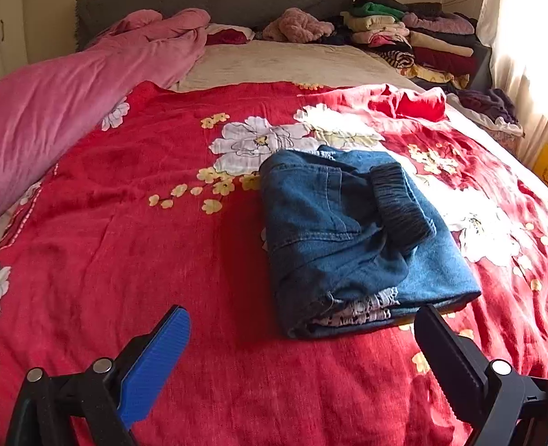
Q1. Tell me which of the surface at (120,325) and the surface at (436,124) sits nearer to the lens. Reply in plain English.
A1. In this photo, of the surface at (120,325) and the surface at (436,124), the one closer to the camera is the surface at (120,325).

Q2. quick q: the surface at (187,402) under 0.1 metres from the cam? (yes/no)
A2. no

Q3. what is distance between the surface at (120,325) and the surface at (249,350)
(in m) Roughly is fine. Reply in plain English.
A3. Taking depth into account, the surface at (120,325) and the surface at (249,350) are 0.11 metres apart.

